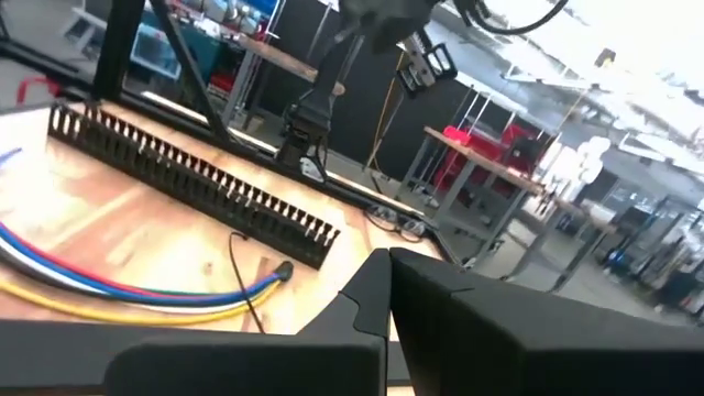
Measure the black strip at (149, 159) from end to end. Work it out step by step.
Real span ≈ 40.8 cm
Edges: (52, 110), (327, 249)
Span in pixels = √((327 − 52)² + (249 − 110)²) = 308 px
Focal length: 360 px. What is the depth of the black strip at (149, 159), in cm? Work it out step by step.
Distance = focal length × real span / span in pixels = 360 × 40.8 / 308 = 47.7 cm
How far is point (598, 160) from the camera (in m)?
3.09
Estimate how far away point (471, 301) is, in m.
0.06
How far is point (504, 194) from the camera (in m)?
3.72
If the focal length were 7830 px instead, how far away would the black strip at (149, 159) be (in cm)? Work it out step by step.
Distance = focal length × real span / span in pixels = 7830 × 40.8 / 308 = 1037.2 cm
